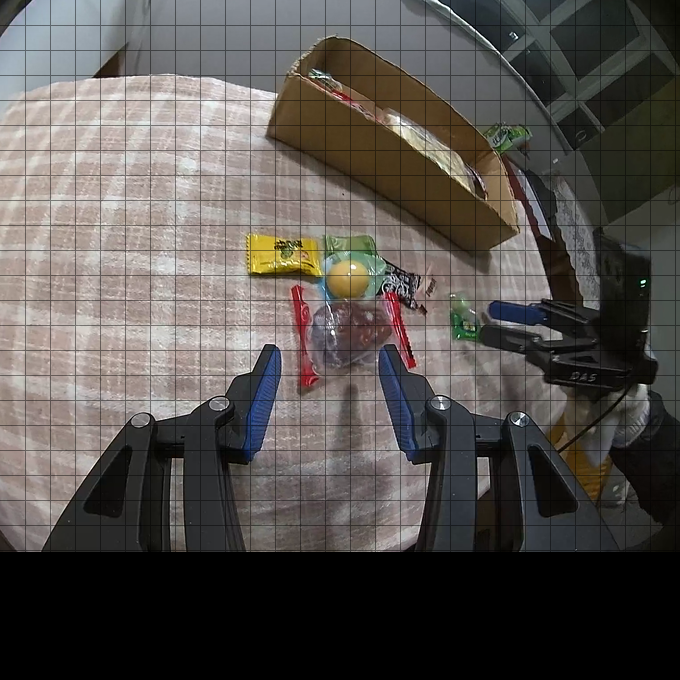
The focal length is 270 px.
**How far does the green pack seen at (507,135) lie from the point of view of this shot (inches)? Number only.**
27.7

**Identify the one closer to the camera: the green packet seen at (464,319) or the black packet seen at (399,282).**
black packet

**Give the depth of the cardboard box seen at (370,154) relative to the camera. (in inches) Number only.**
7.7

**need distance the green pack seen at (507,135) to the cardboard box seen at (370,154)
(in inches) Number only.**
32.7

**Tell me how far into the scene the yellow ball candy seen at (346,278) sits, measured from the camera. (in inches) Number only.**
6.6

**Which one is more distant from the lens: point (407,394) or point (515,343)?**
point (515,343)

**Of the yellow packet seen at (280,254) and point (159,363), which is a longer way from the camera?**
yellow packet seen at (280,254)

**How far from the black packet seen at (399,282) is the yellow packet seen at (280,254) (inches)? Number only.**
3.5

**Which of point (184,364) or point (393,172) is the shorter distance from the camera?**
point (184,364)

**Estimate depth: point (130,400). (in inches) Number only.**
3.8

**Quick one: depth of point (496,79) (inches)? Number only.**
21.7

